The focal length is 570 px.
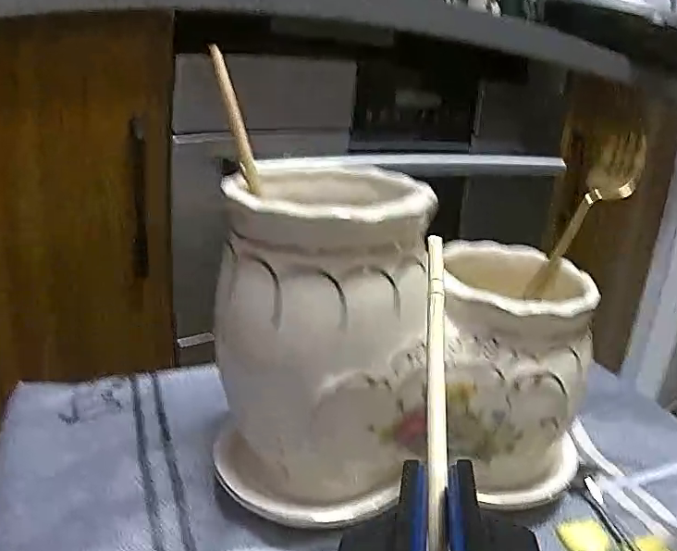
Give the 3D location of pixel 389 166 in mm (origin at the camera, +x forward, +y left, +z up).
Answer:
(605, -53, 118)

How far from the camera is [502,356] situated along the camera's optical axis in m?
0.221

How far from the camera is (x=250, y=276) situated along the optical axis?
8.21 inches

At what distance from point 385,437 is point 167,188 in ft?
1.235

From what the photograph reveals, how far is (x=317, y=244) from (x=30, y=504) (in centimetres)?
20.2

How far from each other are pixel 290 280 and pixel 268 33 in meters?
0.438

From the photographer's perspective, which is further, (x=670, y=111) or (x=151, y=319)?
(x=670, y=111)

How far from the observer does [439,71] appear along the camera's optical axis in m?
0.652

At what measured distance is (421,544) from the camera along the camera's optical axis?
8.6cm

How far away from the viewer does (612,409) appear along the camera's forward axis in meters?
0.352

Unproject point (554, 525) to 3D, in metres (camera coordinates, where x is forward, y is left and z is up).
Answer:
(0.253, -0.107, -0.126)

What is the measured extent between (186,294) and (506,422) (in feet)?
1.354

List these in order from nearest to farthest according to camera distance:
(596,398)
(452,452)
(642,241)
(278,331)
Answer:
1. (278,331)
2. (452,452)
3. (596,398)
4. (642,241)

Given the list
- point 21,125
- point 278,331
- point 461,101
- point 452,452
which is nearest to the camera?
point 278,331

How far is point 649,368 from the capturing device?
1163mm

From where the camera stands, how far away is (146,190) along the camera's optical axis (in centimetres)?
50.5

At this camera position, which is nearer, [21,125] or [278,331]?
[278,331]

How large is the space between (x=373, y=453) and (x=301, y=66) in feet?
1.437

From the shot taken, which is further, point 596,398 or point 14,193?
point 14,193

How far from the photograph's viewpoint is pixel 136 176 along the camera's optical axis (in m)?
0.490

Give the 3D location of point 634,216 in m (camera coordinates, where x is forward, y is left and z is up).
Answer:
(1.020, -0.580, 0.131)

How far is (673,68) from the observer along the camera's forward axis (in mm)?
833

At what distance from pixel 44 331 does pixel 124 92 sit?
228mm
